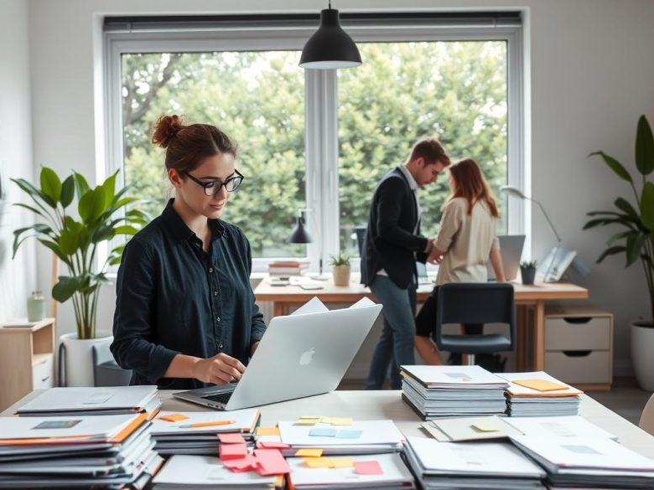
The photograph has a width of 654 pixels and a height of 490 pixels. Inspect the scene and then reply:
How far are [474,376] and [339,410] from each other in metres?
0.35

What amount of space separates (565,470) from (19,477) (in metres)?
0.98

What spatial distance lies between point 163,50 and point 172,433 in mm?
4468

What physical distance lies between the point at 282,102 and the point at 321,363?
3929 mm

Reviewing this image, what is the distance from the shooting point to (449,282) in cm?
442

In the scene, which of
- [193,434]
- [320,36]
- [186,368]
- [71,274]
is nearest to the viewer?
[193,434]

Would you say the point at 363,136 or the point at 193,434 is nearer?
the point at 193,434

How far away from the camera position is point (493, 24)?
5.70m

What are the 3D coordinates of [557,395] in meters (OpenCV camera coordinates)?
(0.55, 0.36, 1.98)

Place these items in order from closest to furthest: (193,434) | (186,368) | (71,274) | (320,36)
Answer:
(193,434), (186,368), (320,36), (71,274)

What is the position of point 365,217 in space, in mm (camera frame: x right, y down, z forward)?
(270, -196, 5884)

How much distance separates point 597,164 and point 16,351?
3.85 meters

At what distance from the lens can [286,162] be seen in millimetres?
5850

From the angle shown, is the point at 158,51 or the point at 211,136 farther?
the point at 158,51

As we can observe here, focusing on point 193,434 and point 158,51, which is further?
point 158,51

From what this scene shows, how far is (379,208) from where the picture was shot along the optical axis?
14.8ft

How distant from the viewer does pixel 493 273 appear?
5.24 meters

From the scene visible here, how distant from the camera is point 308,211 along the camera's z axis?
5.82 m

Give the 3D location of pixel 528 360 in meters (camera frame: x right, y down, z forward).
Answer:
(1.34, 0.77, 5.53)

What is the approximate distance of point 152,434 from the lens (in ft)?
5.63

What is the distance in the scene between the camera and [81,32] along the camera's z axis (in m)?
5.50

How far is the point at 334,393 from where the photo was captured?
225 centimetres

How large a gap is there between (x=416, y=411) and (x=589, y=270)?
12.6ft
